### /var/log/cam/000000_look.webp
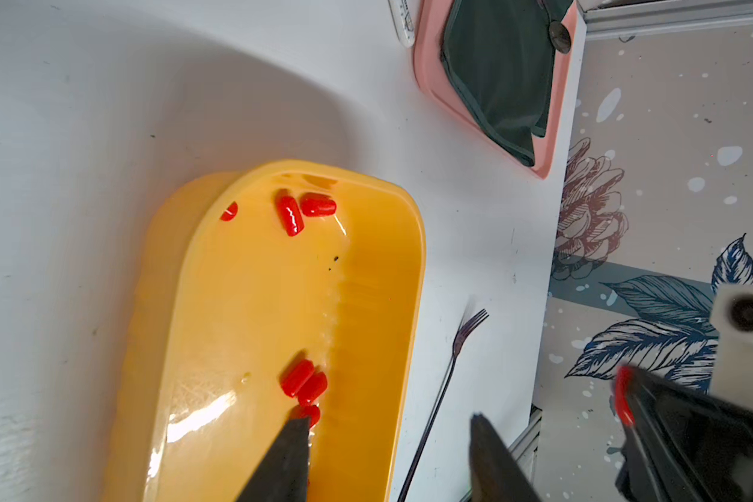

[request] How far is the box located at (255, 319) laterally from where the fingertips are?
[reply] left by 8.1cm
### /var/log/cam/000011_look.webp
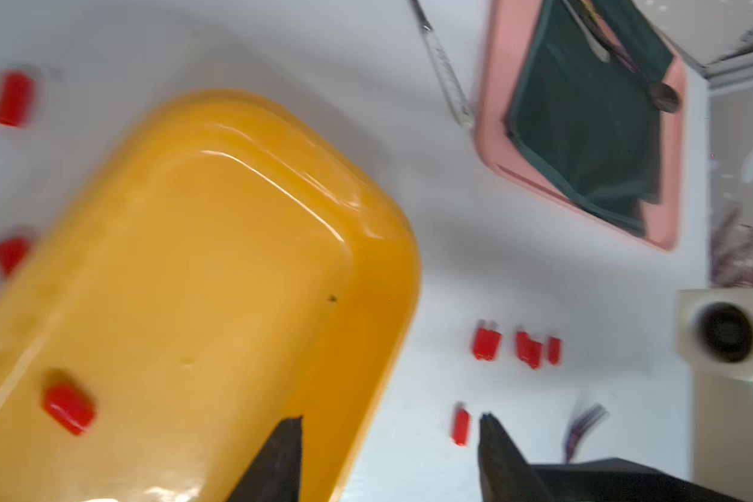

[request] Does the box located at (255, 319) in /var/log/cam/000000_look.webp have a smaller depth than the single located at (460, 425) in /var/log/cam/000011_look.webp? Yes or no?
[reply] yes
